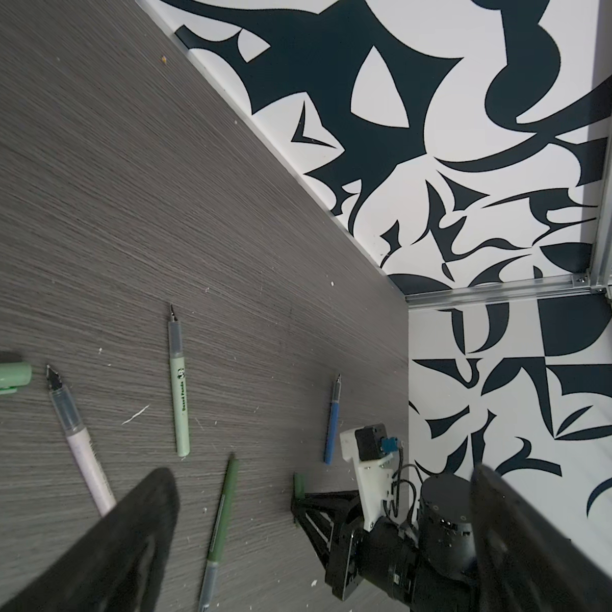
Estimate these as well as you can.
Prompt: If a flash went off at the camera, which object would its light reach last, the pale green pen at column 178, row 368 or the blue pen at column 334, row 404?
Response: the blue pen

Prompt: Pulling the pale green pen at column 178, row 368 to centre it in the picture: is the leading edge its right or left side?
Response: right

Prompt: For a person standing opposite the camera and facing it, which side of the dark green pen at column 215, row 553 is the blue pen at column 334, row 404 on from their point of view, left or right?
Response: left

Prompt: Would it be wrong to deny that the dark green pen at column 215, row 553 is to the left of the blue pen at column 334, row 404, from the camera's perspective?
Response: yes

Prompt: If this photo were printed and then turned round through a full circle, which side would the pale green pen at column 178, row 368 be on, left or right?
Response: left

